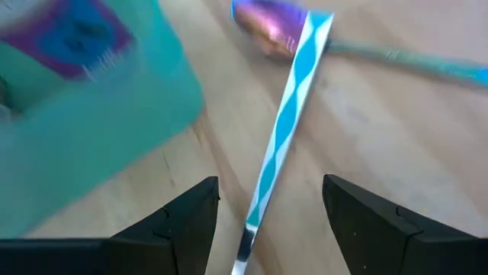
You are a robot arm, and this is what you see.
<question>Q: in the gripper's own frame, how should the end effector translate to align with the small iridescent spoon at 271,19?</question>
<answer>3 mm to the right, 71 mm up</answer>
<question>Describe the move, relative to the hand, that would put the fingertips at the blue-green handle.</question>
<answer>94 mm to the right, 47 mm up, 26 mm forward</answer>
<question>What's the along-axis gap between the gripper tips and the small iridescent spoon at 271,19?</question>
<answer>47 mm</answer>
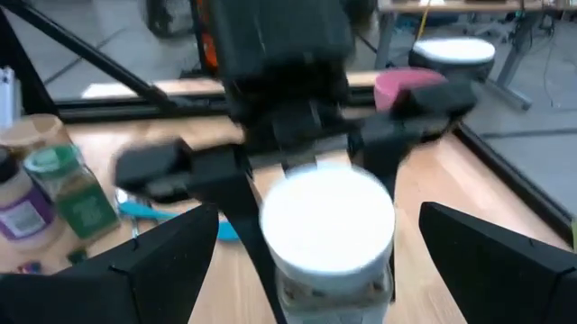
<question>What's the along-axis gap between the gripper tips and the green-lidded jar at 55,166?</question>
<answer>156 mm</answer>
